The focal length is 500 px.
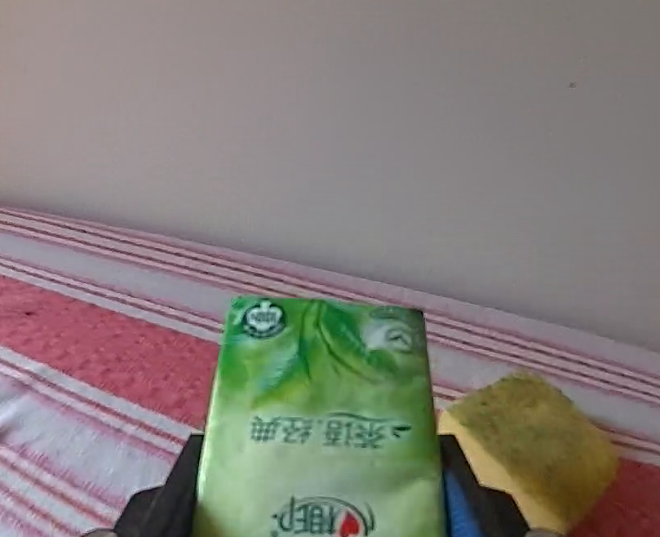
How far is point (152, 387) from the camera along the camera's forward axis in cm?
20.4

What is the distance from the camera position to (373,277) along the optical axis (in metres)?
0.31

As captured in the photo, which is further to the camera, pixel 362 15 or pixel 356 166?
pixel 356 166

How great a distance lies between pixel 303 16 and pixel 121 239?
0.592 ft

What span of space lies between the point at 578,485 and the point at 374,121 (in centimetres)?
20.3

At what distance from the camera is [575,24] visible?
21.1cm

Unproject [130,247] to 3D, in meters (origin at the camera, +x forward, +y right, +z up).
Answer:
(0.306, -0.127, 0.015)

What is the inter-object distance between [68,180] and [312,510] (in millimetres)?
334

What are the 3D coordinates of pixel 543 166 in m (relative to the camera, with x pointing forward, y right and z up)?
(0.252, 0.114, 0.057)

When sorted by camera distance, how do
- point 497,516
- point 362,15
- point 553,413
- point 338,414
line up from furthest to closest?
point 362,15, point 553,413, point 338,414, point 497,516

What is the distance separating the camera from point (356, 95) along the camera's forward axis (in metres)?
0.26

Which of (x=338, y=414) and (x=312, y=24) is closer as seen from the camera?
(x=338, y=414)

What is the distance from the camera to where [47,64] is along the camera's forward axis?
295 millimetres

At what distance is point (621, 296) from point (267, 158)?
22.9 cm

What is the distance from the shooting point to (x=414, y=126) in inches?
10.29

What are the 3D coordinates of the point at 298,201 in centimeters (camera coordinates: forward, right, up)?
(30.1, -1.8, 4.0)

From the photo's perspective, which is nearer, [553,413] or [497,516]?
[497,516]

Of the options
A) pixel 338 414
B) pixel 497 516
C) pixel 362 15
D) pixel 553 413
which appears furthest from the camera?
pixel 362 15

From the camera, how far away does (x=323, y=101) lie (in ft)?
0.88

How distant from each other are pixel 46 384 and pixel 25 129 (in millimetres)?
230

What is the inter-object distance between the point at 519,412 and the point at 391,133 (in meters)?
0.16

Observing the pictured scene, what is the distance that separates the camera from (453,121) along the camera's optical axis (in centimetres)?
25.4

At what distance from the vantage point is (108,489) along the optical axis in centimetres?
15.7
